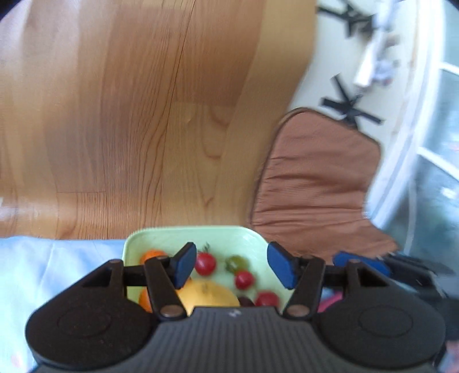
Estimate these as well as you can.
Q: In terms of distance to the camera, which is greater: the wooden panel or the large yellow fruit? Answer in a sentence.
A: For the wooden panel versus the large yellow fruit, the deeper object is the wooden panel.
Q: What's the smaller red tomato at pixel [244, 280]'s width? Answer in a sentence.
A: The breadth of the smaller red tomato at pixel [244, 280] is about 0.024 metres.
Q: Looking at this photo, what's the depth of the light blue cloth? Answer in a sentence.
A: In this image, the depth of the light blue cloth is roughly 0.199 metres.
